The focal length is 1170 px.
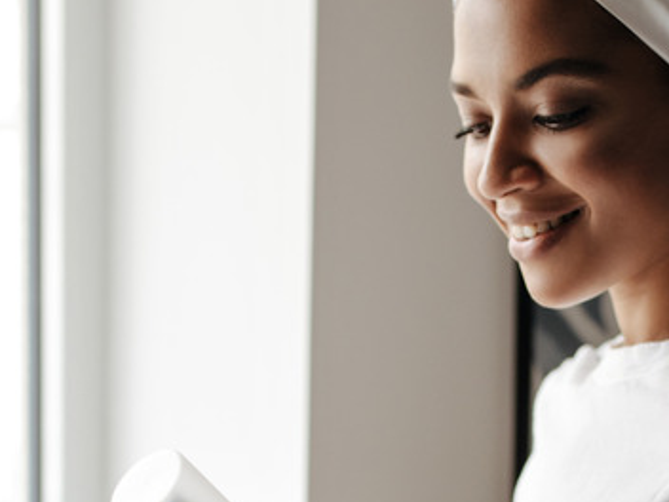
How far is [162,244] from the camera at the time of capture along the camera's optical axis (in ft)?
3.30

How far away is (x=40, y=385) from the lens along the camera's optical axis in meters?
1.11

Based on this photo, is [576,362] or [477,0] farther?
[576,362]

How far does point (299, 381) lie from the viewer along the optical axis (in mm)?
831

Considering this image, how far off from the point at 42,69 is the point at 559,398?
0.58m

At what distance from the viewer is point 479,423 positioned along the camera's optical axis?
0.92 metres

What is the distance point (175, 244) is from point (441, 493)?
0.30 m

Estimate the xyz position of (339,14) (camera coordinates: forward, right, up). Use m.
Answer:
(0.82, 0.00, 0.16)

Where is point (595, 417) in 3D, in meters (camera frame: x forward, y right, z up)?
(0.70, 0.16, -0.10)

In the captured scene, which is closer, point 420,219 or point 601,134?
point 601,134

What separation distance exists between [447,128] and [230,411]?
276 mm

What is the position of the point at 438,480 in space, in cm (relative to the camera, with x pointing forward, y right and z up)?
(90, 8, -18)

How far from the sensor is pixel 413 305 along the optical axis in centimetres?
88

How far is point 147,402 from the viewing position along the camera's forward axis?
1025 millimetres

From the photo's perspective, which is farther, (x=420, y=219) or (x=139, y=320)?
(x=139, y=320)

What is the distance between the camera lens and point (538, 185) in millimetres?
616

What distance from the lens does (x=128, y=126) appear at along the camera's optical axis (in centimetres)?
105

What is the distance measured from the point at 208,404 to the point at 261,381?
8 cm

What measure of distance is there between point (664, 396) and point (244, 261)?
371 mm

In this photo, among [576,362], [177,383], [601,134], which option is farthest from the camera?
[177,383]

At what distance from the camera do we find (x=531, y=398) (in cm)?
93

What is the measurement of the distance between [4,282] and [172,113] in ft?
0.84

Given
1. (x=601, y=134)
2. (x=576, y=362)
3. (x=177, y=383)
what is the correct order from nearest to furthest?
(x=601, y=134) → (x=576, y=362) → (x=177, y=383)
